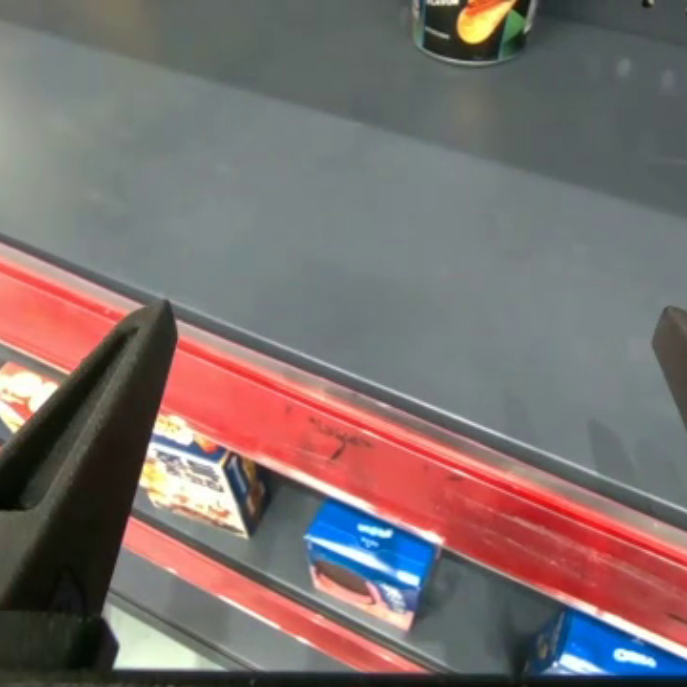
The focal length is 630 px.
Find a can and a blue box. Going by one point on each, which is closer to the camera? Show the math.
Can: pixel (468, 31), depth ≈ 31.8 cm
Blue box: pixel (371, 560), depth ≈ 39.8 cm
Compare the depths: 31.8 < 39.8
Closer to the camera: can
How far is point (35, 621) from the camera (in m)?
0.061
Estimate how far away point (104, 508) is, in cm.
8.8
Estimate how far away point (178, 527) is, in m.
0.555
